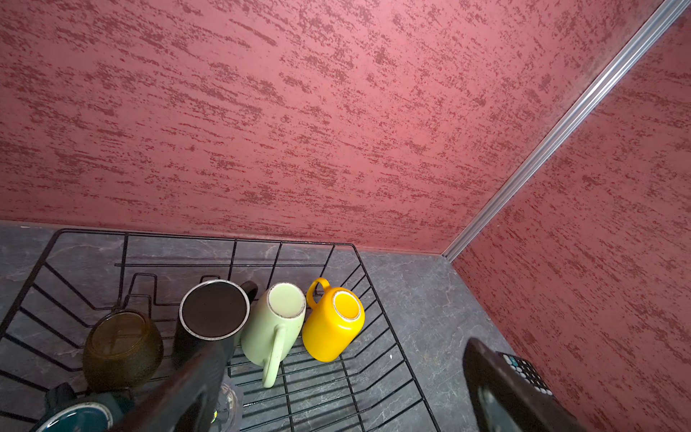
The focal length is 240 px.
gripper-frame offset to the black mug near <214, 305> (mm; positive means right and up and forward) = -161, -145, 162
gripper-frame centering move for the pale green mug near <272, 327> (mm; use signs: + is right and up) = -95, -187
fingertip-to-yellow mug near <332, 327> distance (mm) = 298
